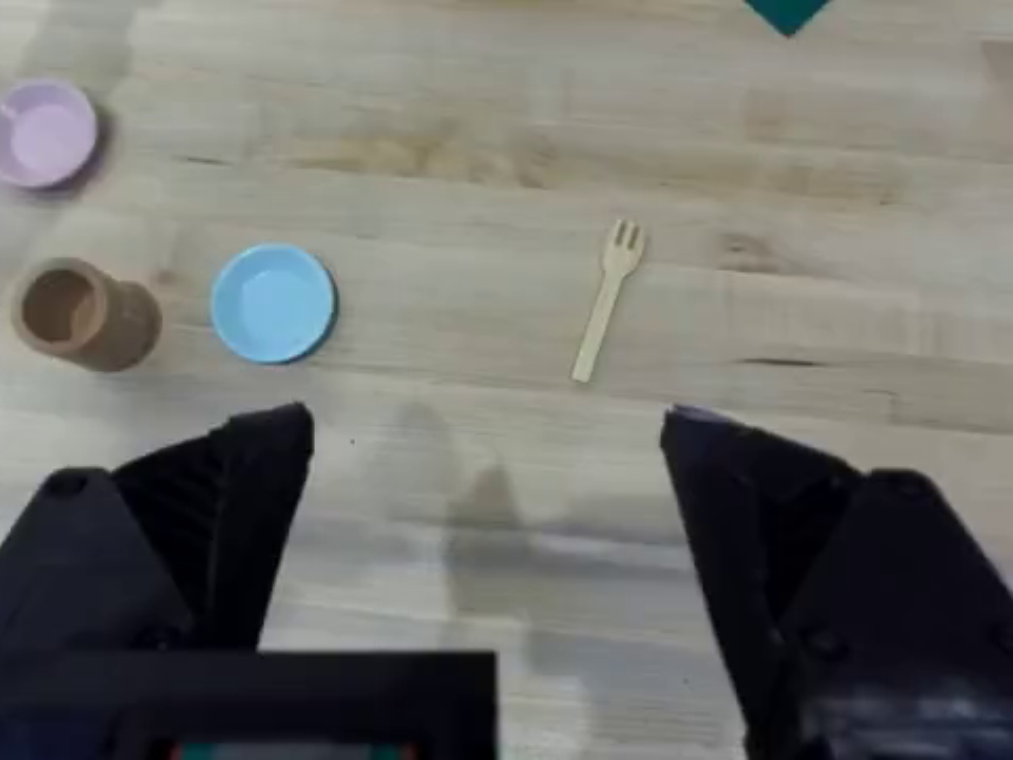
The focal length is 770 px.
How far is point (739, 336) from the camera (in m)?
0.493
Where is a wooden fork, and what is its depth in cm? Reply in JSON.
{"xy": [627, 241], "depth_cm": 50.3}
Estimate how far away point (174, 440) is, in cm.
49.0
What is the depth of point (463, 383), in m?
0.491
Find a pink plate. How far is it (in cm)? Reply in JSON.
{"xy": [41, 125], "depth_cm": 52.5}
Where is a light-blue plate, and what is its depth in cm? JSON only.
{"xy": [275, 302], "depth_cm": 49.9}
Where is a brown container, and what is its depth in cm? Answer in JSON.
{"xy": [83, 315], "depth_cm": 48.0}
